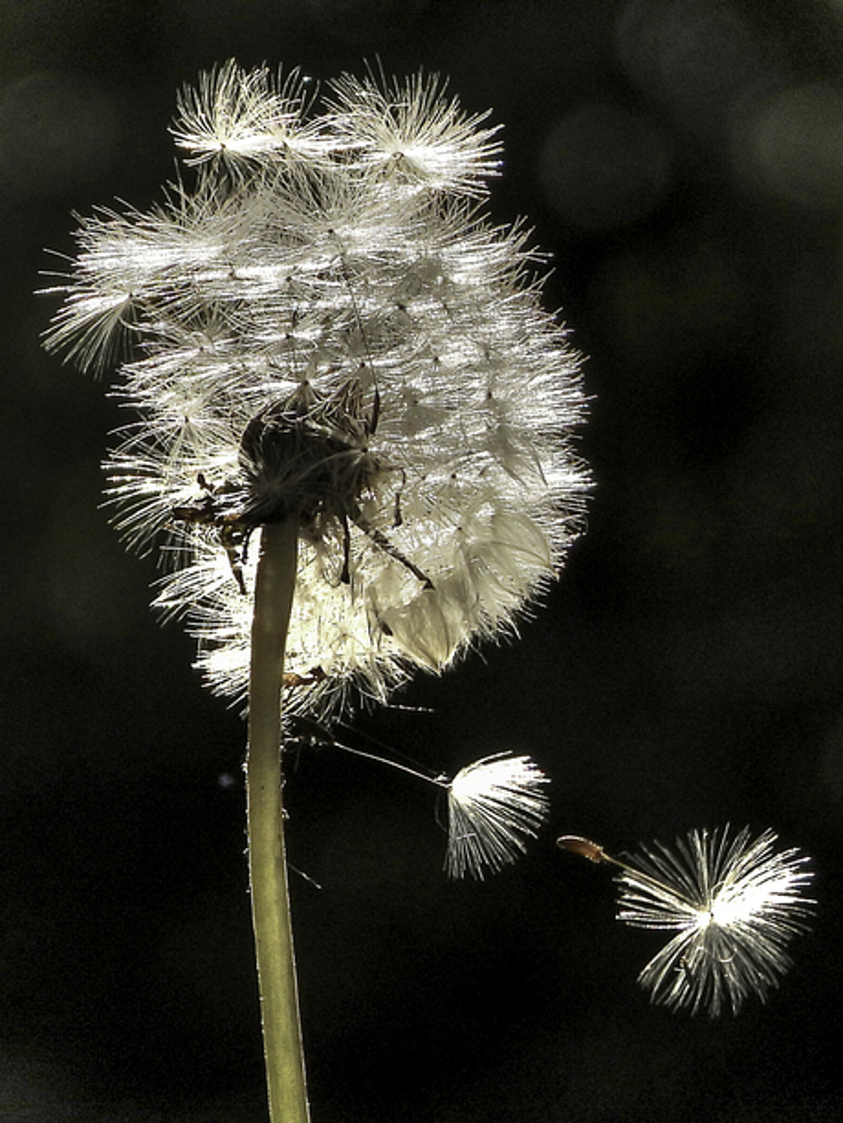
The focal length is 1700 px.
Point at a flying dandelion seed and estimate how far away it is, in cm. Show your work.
Position in the image: (711, 913)
Opposite edges: (558, 843), (788, 955)
Apparent span = √((788 − 558)² + (955 − 843)²) = 256 px
Actual span ≈ 1.8 cm
Depth = focal length × actual span / apparent span = 1700 × 1.8 / 256 = 12.0 cm
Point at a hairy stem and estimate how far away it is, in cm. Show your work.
Position in the image: (273, 827)
Opposite edges: (268, 530), (279, 1118)
Apparent span = √((279 − 268)² + (1118 − 530)²) = 588 px
Actual span ≈ 4.0 cm
Depth = focal length × actual span / apparent span = 1700 × 4.0 / 588 = 11.6 cm
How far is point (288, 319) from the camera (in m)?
0.118
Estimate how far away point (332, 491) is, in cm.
11.5
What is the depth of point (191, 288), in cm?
12.0
